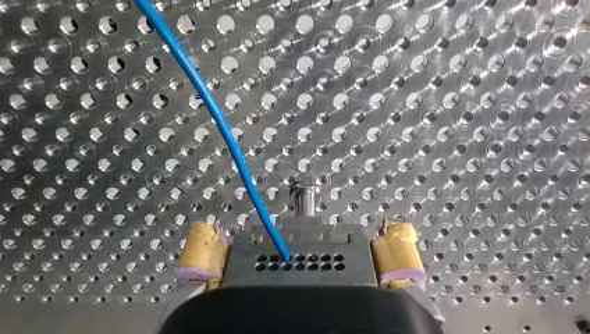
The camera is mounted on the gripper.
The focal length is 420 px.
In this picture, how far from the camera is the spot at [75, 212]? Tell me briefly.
Depth: 27.3 centimeters.

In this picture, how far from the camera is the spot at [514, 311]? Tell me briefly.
Depth: 31.4 centimeters.

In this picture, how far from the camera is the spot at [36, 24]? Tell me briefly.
Depth: 21.6 centimeters.

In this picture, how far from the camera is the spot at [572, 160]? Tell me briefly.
Depth: 25.2 centimeters.

